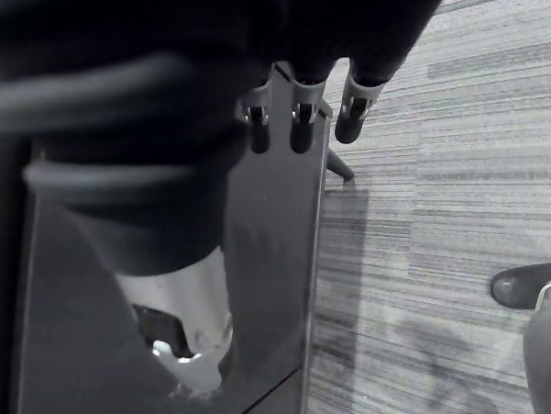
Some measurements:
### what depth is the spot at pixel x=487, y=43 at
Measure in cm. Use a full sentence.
The spot at pixel x=487, y=43 appears at a camera distance of 57.5 centimetres.

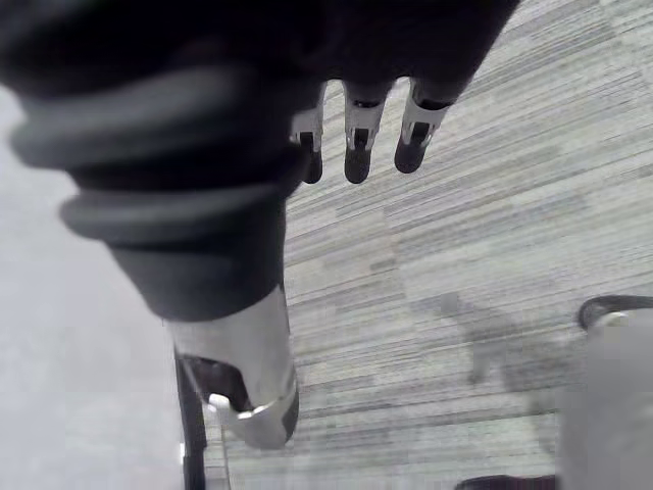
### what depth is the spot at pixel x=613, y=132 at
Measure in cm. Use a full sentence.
The spot at pixel x=613, y=132 appears at a camera distance of 50.3 centimetres.

